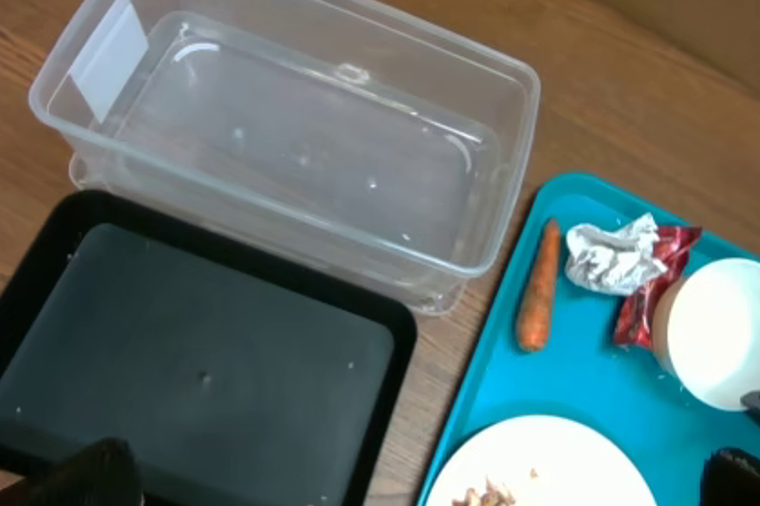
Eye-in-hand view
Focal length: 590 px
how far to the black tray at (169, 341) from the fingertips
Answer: around 37.8 cm
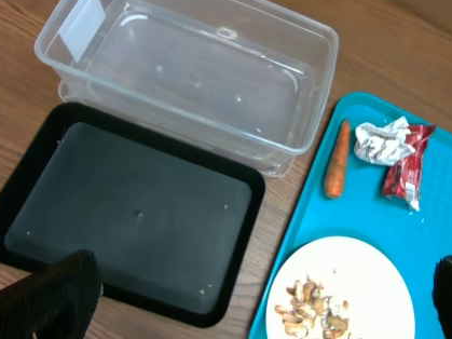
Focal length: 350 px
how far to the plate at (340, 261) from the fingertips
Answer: around 38.8 cm
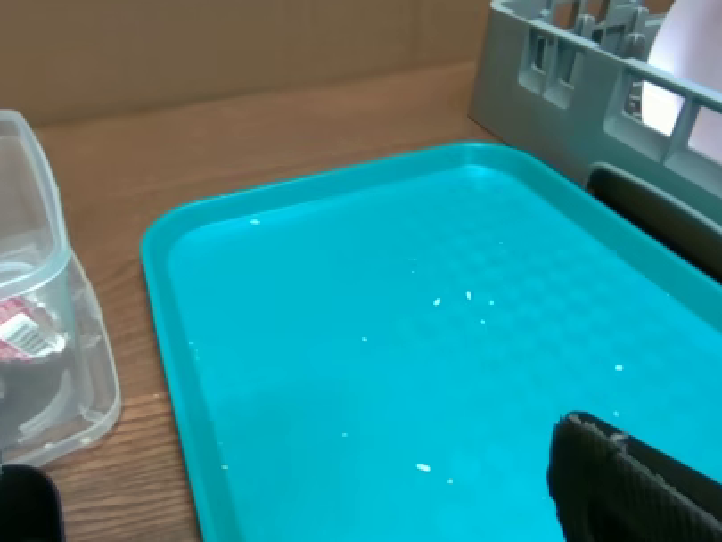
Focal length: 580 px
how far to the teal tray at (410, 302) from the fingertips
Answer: around 26.4 cm
